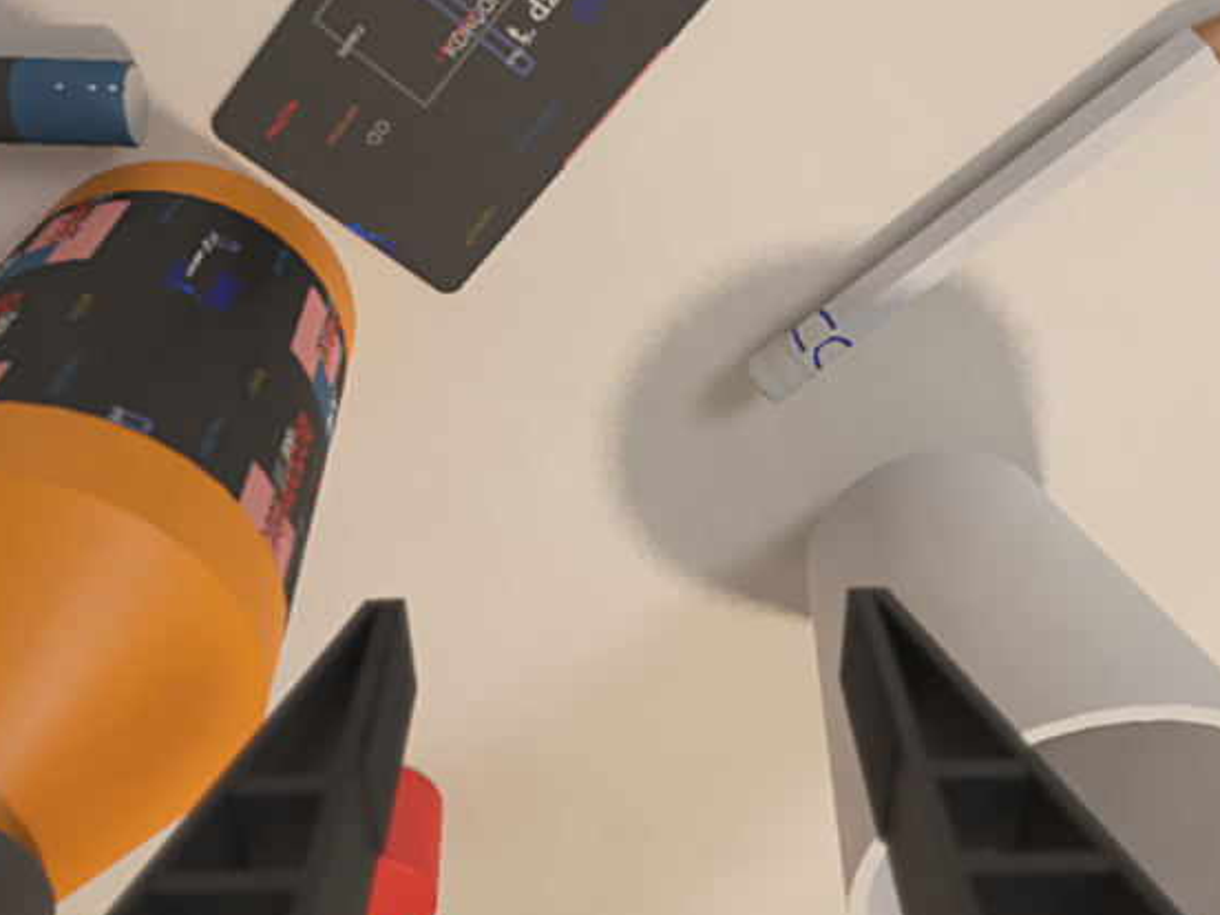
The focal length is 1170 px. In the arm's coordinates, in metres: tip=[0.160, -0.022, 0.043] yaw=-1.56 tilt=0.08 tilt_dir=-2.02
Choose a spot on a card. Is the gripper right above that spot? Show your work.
Card: at (478, 25)
Going straight down, the gripper lands at: (572, 198)
Offset right in the image ≈ -0.015 m
Offset up in the image ≈ 0.032 m
Image right, in the arm's axes = (cos(yaw), sin(yaw)) = (cos(-1.56), sin(-1.56)) = (0.011, -1.000)
Image up, in the arm's axes = (-sin(yaw), cos(yaw)) = (1.000, 0.011)
Move = offset right × image right + offset up × image up = -0.015 × (0.011, -1.000) + 0.032 × (1.000, 0.011) = (0.032, 0.015) m
Target = tip + move = (0.160, -0.022) + (0.032, 0.015) = (0.192, -0.007) m
Length of the move = √(0.032² + 0.015²) = 0.035 m
Lined up (within 0.02 m)? 0.035 ≥ 0.02, so no
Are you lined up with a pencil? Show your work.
Pencil: at (1004, 200)
Going straight down, the gripper lands at: (572, 198)
Offset right in the image ≈ 0.079 m
Offset up in the image ≈ -0.001 m
Image right, in the arm's axes = (cos(yaw), sin(yaw)) = (cos(-1.56), sin(-1.56)) = (0.011, -1.000)
Image up, in the arm's axes = (-sin(yaw), cos(yaw)) = (1.000, 0.011)
Move = offset right × image right + offset up × image up = 0.079 × (0.011, -1.000) + (-0.001) × (1.000, 0.011) = (0.000, -0.079) m
Target = tip + move = (0.160, -0.022) + (0.000, -0.079) = (0.160, -0.101) m
Length of the move = √(0.000² + (-0.079)²) = 0.079 m
Lined up (within 0.02 m)? 0.079 ≥ 0.02, so no
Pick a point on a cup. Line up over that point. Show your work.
Cup: at (1059, 677)
Going straight down, the gripper lands at: (572, 198)
Offset right in the image ≈ 0.070 m
Offset up in the image ≈ -0.053 m
Image right, in the arm's axes = (cos(yaw), sin(yaw)) = (cos(-1.56), sin(-1.56)) = (0.011, -1.000)
Image up, in the arm's axes = (-sin(yaw), cos(yaw)) = (1.000, 0.011)
Move = offset right × image right + offset up × image up = 0.070 × (0.011, -1.000) + (-0.053) × (1.000, 0.011) = (-0.052, -0.071) m
Target = tip + move = (0.160, -0.022) + (-0.052, -0.071) = (0.108, -0.093) m
Length of the move = √((-0.052)² + (-0.071)²) = 0.088 m
Lined up to begin with (within 0.02 m)? 0.088 ≥ 0.02, so no
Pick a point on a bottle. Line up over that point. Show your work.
Bottle: at (69, 564)
Going straight down, the gripper lands at: (572, 198)
Offset right in the image ≈ -0.059 m
Offset up in the image ≈ 0.002 m
Image right, in the arm's axes = (cos(yaw), sin(yaw)) = (cos(-1.56), sin(-1.56)) = (0.011, -1.000)
Image up, in the arm's axes = (-sin(yaw), cos(yaw)) = (1.000, 0.011)
Move = offset right × image right + offset up × image up = -0.059 × (0.011, -1.000) + 0.002 × (1.000, 0.011) = (0.001, 0.059) m
Target = tip + move = (0.160, -0.022) + (0.001, 0.059) = (0.161, 0.037) m
Length of the move = √(0.001² + 0.059²) = 0.059 m
Lined up to begin with (within 0.02 m)? 0.059 ≥ 0.02, so no
